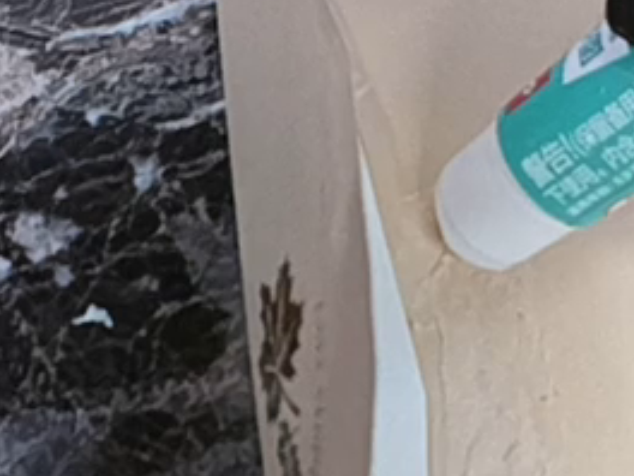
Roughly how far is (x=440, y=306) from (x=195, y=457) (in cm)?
4.8

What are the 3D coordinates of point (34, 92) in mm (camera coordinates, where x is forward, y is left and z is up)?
(134, 48, 25)

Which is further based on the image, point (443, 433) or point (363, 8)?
point (363, 8)

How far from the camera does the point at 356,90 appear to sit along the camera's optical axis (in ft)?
0.478

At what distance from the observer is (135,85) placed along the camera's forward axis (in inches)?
5.46

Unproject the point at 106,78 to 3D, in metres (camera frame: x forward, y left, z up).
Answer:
(0.138, 0.036, 0.028)

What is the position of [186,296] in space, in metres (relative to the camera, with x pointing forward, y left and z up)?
(0.131, 0.021, -0.009)

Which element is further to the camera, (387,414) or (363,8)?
(363,8)

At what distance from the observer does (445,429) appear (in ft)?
0.432

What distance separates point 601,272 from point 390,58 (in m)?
0.055

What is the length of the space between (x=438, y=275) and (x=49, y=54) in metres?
0.077

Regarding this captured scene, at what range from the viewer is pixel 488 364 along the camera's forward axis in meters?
0.137

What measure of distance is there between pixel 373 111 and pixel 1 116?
64 mm

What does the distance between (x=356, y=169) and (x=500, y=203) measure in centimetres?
2.3

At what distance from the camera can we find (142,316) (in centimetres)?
12.8

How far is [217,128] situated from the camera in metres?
0.140

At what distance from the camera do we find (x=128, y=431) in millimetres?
123

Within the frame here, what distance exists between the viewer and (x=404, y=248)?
0.456 feet

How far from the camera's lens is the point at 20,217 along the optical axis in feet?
0.419

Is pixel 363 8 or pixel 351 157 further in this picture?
pixel 363 8
